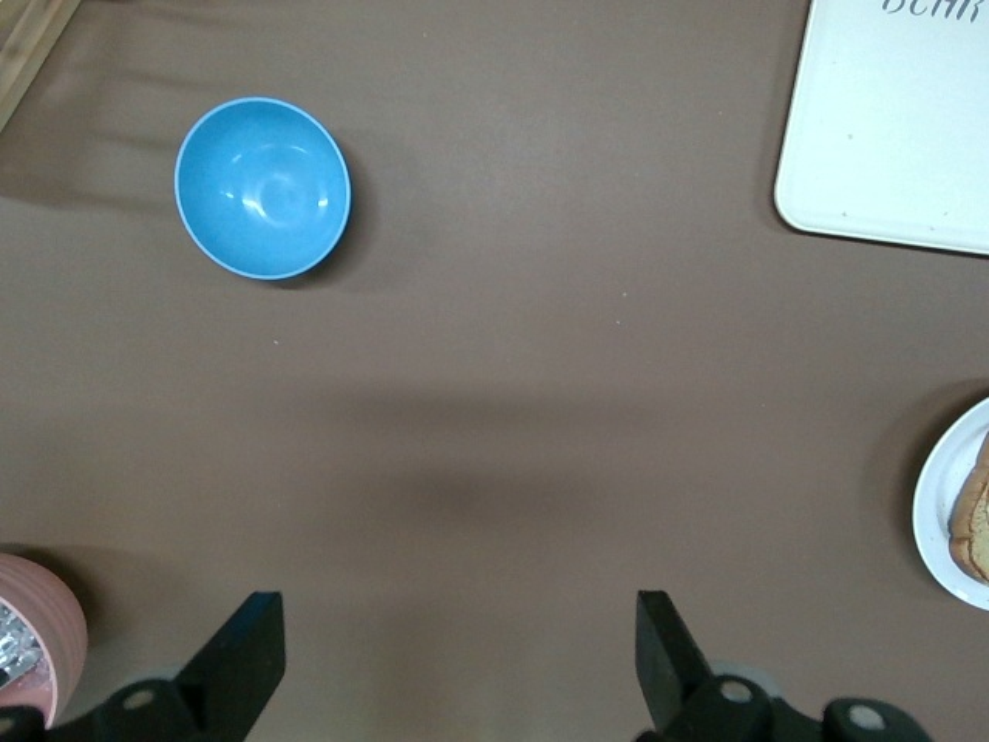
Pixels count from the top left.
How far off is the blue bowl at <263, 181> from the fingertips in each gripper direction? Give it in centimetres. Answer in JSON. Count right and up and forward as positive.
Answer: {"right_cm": -18.5, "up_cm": 19.5, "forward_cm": 34.6}
